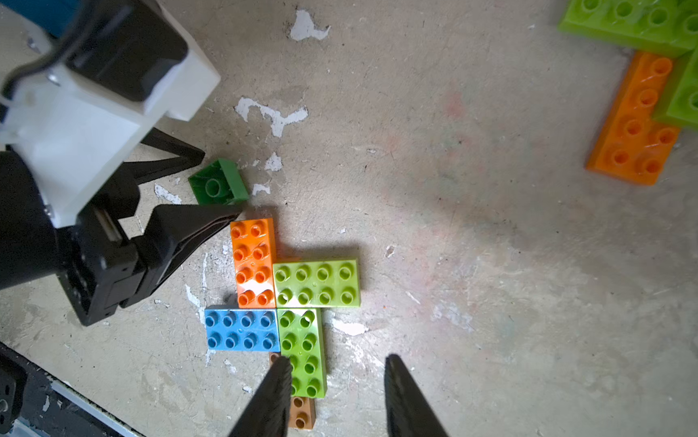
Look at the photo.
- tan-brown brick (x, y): [303, 414]
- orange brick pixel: [253, 264]
